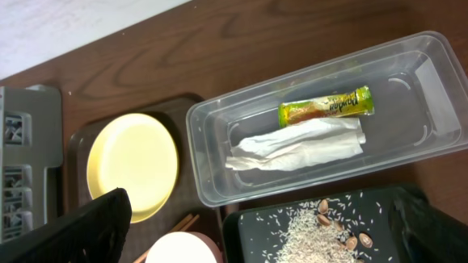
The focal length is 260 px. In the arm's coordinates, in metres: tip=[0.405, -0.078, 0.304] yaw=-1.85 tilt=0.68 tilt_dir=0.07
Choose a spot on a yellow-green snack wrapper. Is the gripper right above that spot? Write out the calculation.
Yellow-green snack wrapper: at (347, 104)
Going straight down, the gripper lands at: (312, 181)
Error right in the picture ≈ 0.054 m
Error up in the picture ≈ 0.106 m
Picture right, in the arm's axes = (cos(yaw), sin(yaw)) = (cos(-1.85), sin(-1.85)) = (-0.276, -0.961)
Picture up, in the arm's axes = (-sin(yaw), cos(yaw)) = (0.961, -0.276)
Move = error right × picture right + error up × picture up = 0.054 × (-0.276, -0.961) + 0.106 × (0.961, -0.276) = (0.087, -0.081) m
Target = tip + move = (0.405, -0.078) + (0.087, -0.081) = (0.492, -0.159) m
Length of the move = √(0.087² + (-0.081)²) = 0.119 m
Lined up (within 0.02 m)? 0.119 ≥ 0.02, so no
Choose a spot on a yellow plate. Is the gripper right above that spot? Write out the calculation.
Yellow plate: at (133, 155)
Going straight down, the gripper lands at: (312, 181)
Error right in the picture ≈ -0.315 m
Error up in the picture ≈ 0.041 m
Picture right, in the arm's axes = (cos(yaw), sin(yaw)) = (cos(-1.85), sin(-1.85)) = (-0.276, -0.961)
Picture up, in the arm's axes = (-sin(yaw), cos(yaw)) = (0.961, -0.276)
Move = error right × picture right + error up × picture up = -0.315 × (-0.276, -0.961) + 0.041 × (0.961, -0.276) = (0.126, 0.291) m
Target = tip + move = (0.405, -0.078) + (0.126, 0.291) = (0.531, 0.213) m
Length of the move = √(0.126² + 0.291²) = 0.317 m
Lined up (within 0.02 m)? 0.317 ≥ 0.02, so no
